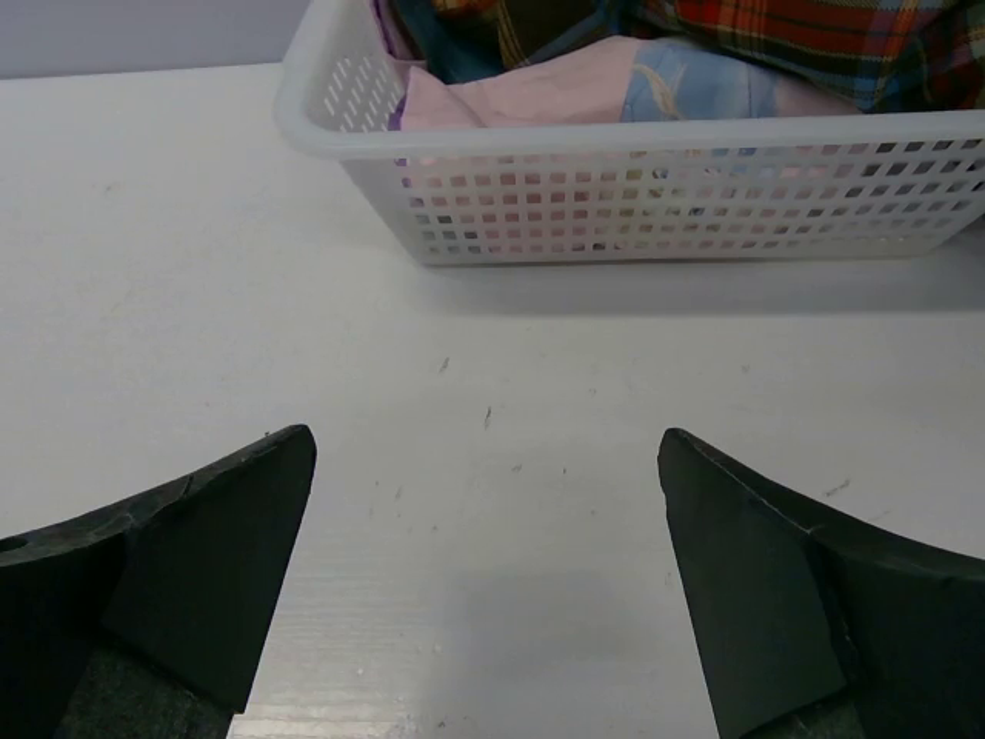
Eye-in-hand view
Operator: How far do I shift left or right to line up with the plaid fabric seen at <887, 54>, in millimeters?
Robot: The left/right displacement of the plaid fabric seen at <887, 54> relative to the tool tip is 161 mm right.
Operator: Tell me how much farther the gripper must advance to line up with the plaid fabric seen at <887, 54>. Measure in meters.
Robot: The forward offset of the plaid fabric seen at <887, 54> from the gripper's fingertips along the approach axis is 0.175 m.
